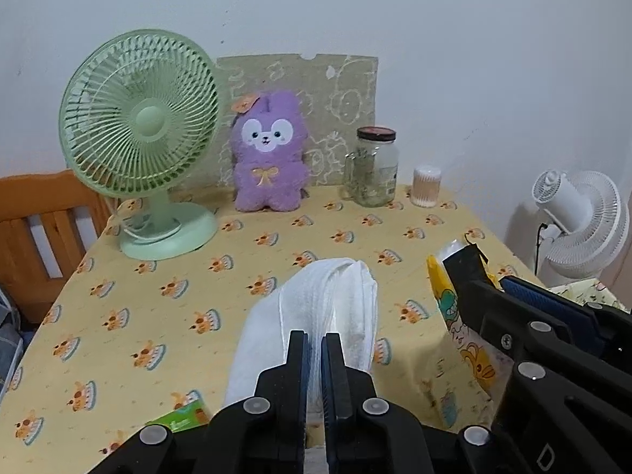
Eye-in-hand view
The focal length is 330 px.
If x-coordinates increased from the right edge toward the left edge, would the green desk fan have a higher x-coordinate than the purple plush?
Yes.
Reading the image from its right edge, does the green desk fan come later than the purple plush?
Yes.
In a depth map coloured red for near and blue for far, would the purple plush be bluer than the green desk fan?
Yes.
